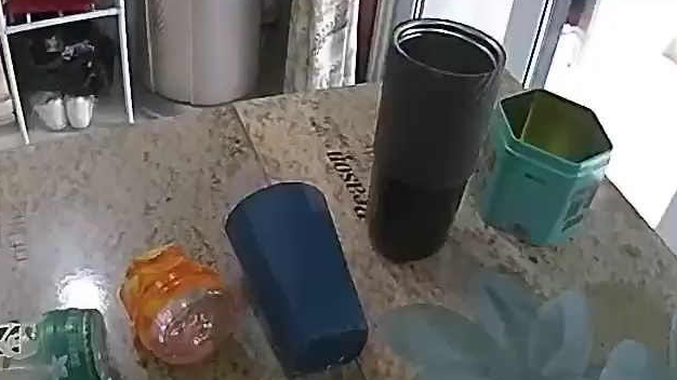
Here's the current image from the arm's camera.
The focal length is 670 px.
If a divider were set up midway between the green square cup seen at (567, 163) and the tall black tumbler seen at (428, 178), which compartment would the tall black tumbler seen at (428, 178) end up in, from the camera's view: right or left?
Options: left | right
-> left
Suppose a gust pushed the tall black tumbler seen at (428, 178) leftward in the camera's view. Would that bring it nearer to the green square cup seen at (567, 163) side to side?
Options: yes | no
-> no
